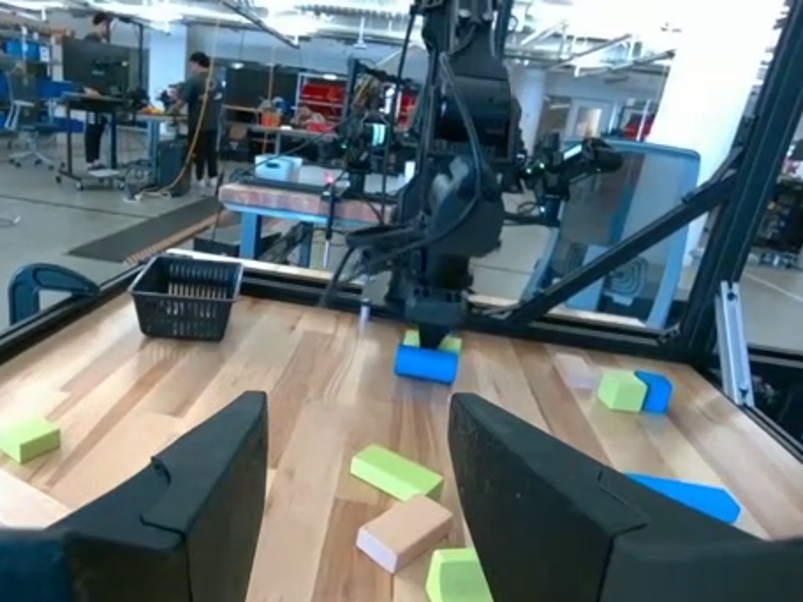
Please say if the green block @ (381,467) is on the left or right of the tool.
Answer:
Right.
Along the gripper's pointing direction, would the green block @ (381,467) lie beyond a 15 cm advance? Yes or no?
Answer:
Yes.
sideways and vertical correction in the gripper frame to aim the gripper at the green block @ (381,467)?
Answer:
Right: 3.5 cm, down: 18.7 cm.
